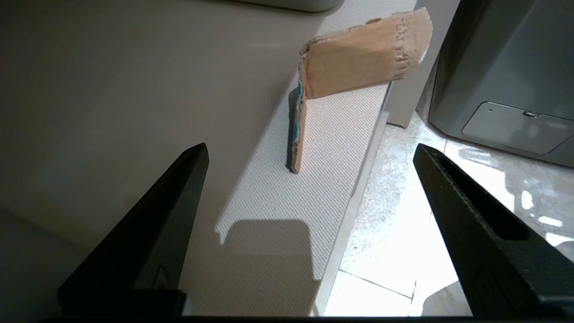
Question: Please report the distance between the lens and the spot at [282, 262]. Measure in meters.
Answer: 0.151

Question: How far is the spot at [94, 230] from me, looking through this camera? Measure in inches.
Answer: 6.7

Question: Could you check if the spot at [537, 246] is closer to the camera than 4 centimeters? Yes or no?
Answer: no

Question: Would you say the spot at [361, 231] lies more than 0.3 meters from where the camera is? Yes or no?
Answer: yes

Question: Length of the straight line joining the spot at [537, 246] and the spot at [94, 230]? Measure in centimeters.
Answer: 20.2

